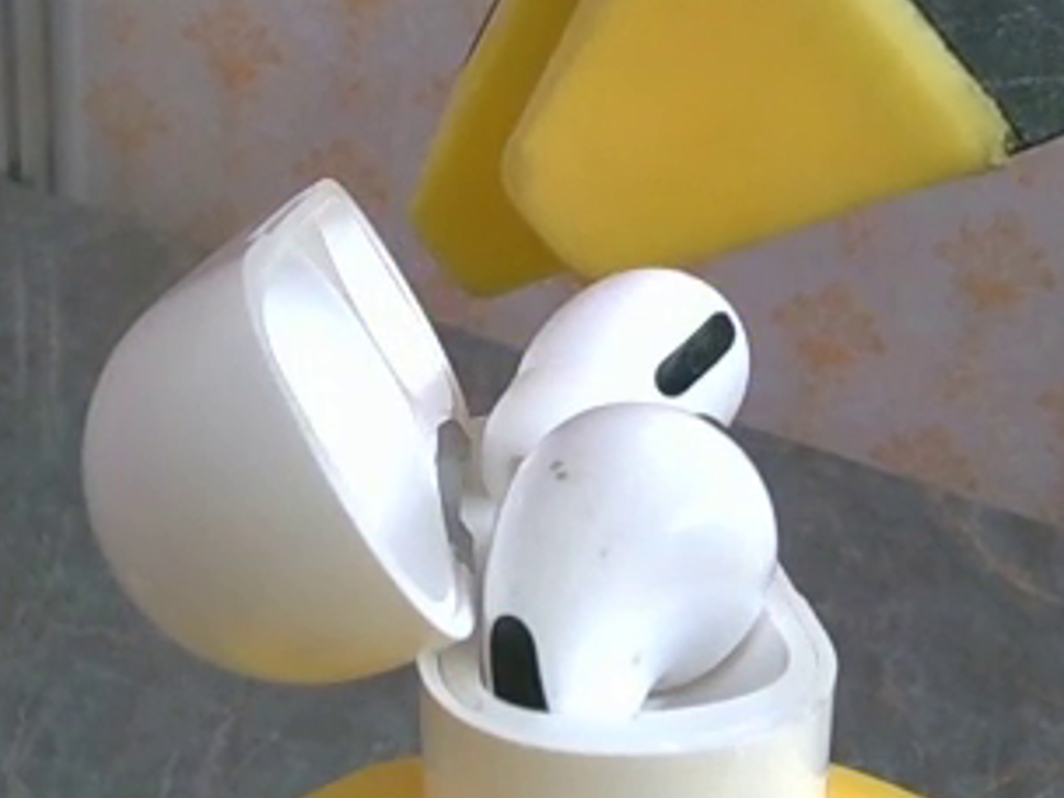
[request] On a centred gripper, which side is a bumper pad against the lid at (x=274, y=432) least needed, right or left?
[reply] right
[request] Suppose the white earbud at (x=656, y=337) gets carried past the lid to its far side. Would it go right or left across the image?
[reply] left
